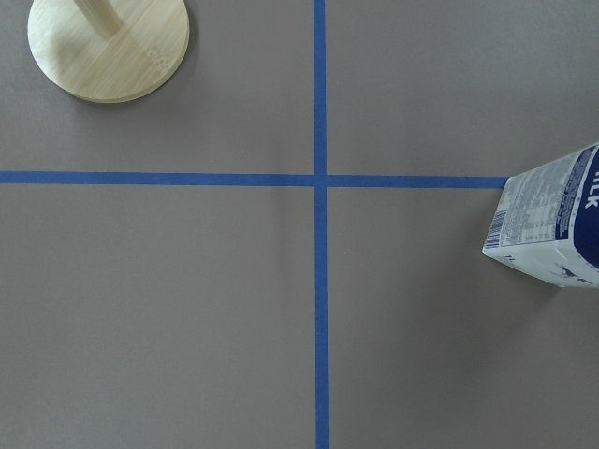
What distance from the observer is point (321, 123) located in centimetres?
36.6

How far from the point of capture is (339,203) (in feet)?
1.180

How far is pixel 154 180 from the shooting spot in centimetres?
35.4

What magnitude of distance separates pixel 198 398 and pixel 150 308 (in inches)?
3.13

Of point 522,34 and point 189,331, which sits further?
point 522,34

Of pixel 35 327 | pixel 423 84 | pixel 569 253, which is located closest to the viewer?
pixel 569 253

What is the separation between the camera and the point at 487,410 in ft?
1.143

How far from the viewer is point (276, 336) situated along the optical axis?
0.346m

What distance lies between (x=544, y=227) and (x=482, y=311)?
99mm

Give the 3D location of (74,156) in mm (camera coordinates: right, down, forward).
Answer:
(-183, -57, 352)

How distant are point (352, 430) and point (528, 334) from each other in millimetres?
163

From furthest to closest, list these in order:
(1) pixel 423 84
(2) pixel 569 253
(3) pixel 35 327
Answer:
(1) pixel 423 84 → (3) pixel 35 327 → (2) pixel 569 253

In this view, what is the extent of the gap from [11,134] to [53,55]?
0.237 ft

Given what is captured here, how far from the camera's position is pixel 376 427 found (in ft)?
1.124

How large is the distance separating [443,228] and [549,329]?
0.120 metres

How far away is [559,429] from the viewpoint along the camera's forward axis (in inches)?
13.75

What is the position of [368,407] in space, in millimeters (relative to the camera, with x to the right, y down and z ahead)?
(54, 143, 344)

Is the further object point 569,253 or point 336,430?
point 336,430

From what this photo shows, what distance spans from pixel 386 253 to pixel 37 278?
0.278 metres

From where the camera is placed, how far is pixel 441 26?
14.98 inches

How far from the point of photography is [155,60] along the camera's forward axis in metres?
0.352

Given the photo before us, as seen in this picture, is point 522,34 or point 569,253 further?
point 522,34

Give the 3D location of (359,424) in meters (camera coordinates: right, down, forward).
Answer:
(0.047, 0.155, 0.342)
